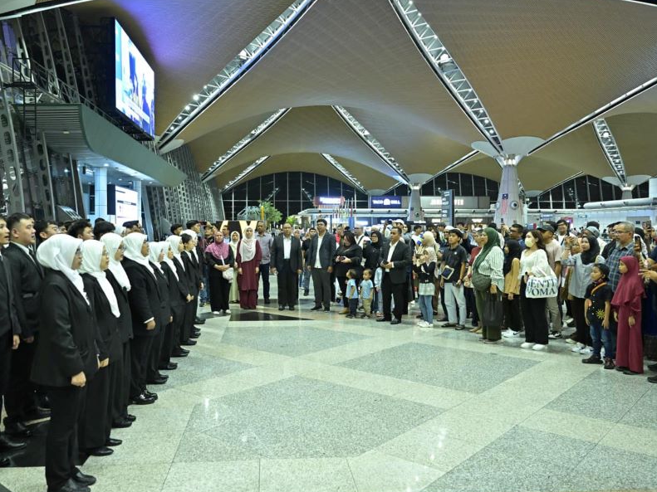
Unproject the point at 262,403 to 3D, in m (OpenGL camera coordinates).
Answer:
(-0.61, -1.45, -4.69)

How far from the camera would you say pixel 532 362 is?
6434mm

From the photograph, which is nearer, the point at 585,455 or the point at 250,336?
the point at 585,455

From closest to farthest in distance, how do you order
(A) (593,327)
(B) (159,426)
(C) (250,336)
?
(B) (159,426)
(A) (593,327)
(C) (250,336)

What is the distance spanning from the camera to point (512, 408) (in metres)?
4.67

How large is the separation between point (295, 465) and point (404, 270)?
238 inches

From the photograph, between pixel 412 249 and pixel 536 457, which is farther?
pixel 412 249

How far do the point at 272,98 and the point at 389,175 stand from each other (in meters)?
22.4

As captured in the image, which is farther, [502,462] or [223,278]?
[223,278]

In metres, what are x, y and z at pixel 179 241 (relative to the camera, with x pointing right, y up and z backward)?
(-2.00, 0.06, -6.76)

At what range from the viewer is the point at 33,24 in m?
13.0

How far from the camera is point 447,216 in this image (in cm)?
2404

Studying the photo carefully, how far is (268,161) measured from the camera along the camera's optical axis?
4757 centimetres

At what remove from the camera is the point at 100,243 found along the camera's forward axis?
3280mm

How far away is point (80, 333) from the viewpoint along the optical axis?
9.75 ft

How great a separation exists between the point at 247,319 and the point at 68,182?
7.24m

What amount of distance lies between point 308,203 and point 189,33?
33.8 metres

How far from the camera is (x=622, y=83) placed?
19.9 metres

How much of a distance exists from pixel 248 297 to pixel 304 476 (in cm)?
799

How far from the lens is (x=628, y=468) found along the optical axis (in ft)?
11.4

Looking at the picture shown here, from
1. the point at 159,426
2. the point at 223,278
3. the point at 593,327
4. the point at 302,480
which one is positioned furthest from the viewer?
the point at 223,278

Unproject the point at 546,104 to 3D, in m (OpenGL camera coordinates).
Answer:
(9.70, 6.30, -23.13)

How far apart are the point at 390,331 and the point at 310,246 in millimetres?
3143
